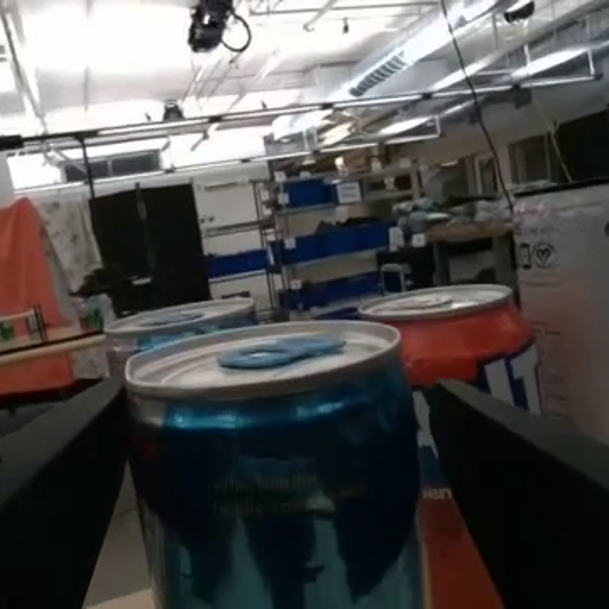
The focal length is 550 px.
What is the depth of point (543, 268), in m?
0.215
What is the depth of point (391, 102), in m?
5.142
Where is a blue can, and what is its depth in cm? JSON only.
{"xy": [278, 474], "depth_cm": 8.2}
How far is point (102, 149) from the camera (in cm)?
482.1
